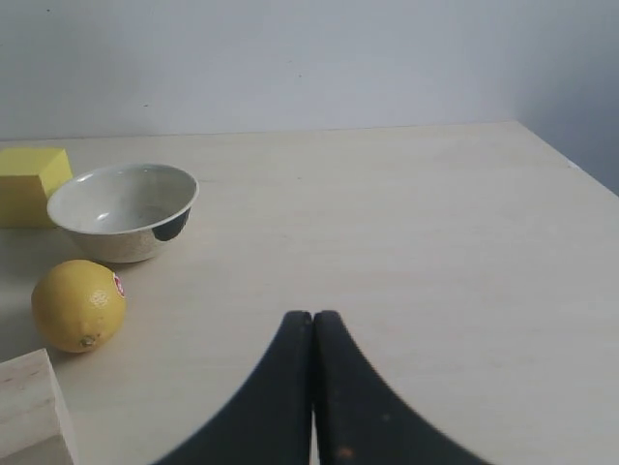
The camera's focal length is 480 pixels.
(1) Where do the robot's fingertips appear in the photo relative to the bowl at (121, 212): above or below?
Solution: Below
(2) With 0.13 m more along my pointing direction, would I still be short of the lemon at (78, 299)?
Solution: Yes
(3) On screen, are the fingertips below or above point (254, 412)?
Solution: Above
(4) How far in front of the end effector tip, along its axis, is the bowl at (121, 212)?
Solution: 13.6 in
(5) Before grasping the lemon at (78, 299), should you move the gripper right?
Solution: No
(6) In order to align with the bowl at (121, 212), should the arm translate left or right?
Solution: Left
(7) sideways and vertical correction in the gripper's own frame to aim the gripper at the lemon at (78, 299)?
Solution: Left by 5.9 in, then down by 3.5 in
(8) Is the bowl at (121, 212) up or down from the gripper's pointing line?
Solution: Down
